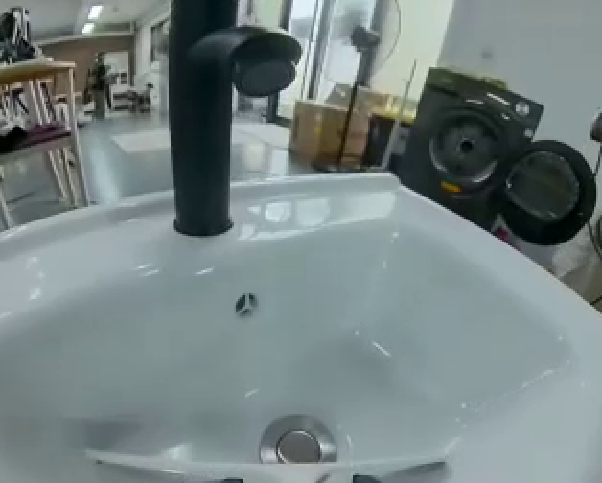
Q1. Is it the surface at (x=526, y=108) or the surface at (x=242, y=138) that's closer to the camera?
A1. The surface at (x=526, y=108).

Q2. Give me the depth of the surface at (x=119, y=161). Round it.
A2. Approx. 2.0m.

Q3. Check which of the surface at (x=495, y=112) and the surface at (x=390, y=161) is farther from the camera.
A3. The surface at (x=390, y=161).

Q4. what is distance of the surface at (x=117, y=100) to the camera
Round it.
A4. Approx. 5.0m.

